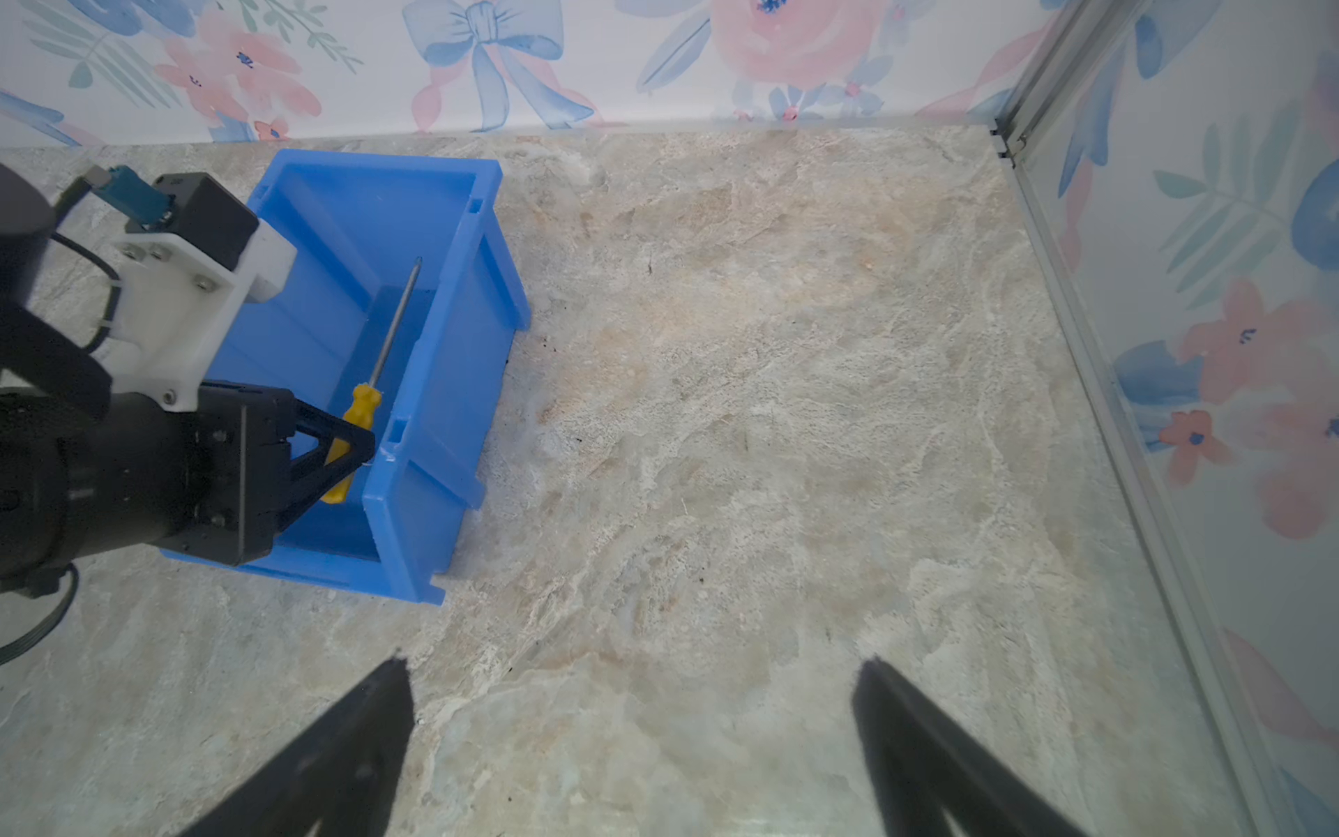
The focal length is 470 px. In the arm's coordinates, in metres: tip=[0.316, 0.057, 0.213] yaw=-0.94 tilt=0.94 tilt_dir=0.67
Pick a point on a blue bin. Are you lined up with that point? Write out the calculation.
Blue bin: at (365, 213)
Where the gripper would land if lowered straight down: (666, 679)
Gap right in the image ~ -0.208 m
Gap up in the image ~ 0.272 m
Image right, in the arm's axes = (cos(yaw), sin(yaw)) = (cos(-0.94), sin(-0.94)) = (0.590, -0.808)
Image up, in the arm's axes = (-sin(yaw), cos(yaw)) = (0.808, 0.590)
Move = gap right * image right + gap up * image up = -0.208 * (0.590, -0.808) + 0.272 * (0.808, 0.590) = (0.097, 0.329) m
New position = tip + move = (0.316, 0.057) + (0.097, 0.329) = (0.413, 0.386) m
Length of the move = sqrt(0.097**2 + 0.329**2) = 0.343 m
Lined up (within 0.02 m)? 0.343 >= 0.02, so no
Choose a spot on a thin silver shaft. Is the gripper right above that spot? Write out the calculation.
Thin silver shaft: at (402, 306)
Where the gripper would land if lowered straight down: (666, 679)
Gap right in the image ~ -0.184 m
Gap up in the image ~ 0.219 m
Image right, in the arm's axes = (cos(yaw), sin(yaw)) = (cos(-0.94), sin(-0.94)) = (0.590, -0.808)
Image up, in the arm's axes = (-sin(yaw), cos(yaw)) = (0.808, 0.590)
Move = gap right * image right + gap up * image up = -0.184 * (0.590, -0.808) + 0.219 * (0.808, 0.590) = (0.068, 0.278) m
New position = tip + move = (0.316, 0.057) + (0.068, 0.278) = (0.384, 0.335) m
Length of the move = sqrt(0.068**2 + 0.278**2) = 0.286 m
Lined up (within 0.02 m)? 0.286 >= 0.02, so no
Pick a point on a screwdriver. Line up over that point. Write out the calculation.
Screwdriver: at (360, 413)
Where the gripper would land if lowered straight down: (666, 679)
Gap right in the image ~ -0.186 m
Gap up in the image ~ 0.135 m
Image right, in the arm's axes = (cos(yaw), sin(yaw)) = (cos(-0.94), sin(-0.94)) = (0.590, -0.808)
Image up, in the arm's axes = (-sin(yaw), cos(yaw)) = (0.808, 0.590)
Move = gap right * image right + gap up * image up = -0.186 * (0.590, -0.808) + 0.135 * (0.808, 0.590) = (-0.001, 0.230) m
New position = tip + move = (0.316, 0.057) + (-0.001, 0.230) = (0.315, 0.287) m
Length of the move = sqrt((-0.001)**2 + 0.230**2) = 0.230 m
Lined up already (within 0.02 m)? 0.230 >= 0.02, so no
